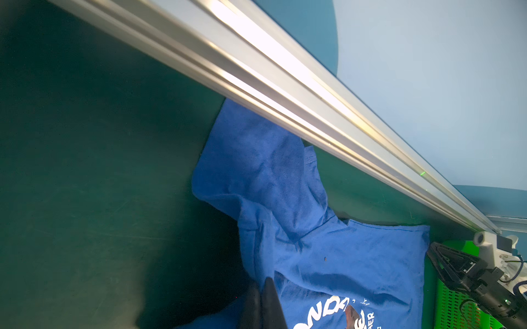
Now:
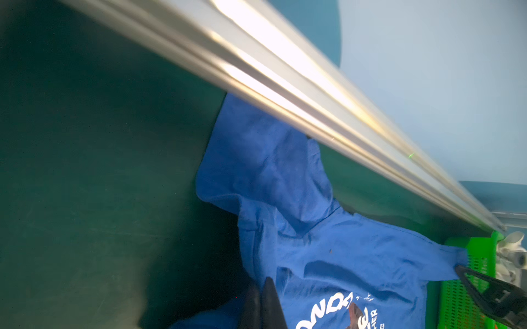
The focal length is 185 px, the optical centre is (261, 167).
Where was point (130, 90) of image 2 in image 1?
[130, 94]
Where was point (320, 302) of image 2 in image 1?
[317, 304]
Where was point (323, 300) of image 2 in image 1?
[319, 303]
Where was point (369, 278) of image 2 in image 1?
[366, 281]
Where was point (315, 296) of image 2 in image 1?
[312, 299]
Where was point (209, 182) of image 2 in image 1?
[208, 185]
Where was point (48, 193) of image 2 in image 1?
[49, 196]
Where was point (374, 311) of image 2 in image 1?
[371, 314]
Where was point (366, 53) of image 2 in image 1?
[360, 61]
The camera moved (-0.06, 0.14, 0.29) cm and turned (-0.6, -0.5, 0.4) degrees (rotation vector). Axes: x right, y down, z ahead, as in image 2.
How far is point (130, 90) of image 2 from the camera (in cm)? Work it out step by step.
Match in image 1: (130, 94)
Lens distortion: small
With the camera's turn undone = (130, 94) rotated by (0.6, 0.5, -0.4) degrees = (131, 93)
Shift in y = 93 - 90 = 3 px, too small to triangulate
Estimated depth ~ 13.5 cm
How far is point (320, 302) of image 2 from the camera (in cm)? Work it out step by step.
Match in image 1: (317, 304)
Lens distortion: small, but non-square pixels can throw off triangulation
Estimated depth ~ 23.0 cm
